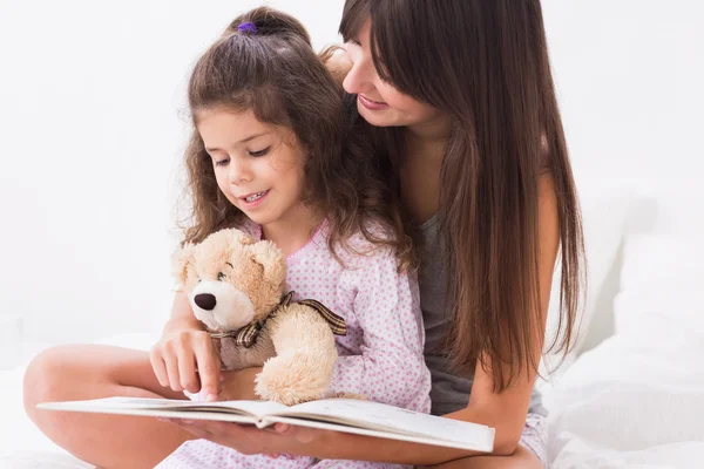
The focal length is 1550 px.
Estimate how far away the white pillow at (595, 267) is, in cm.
211.3
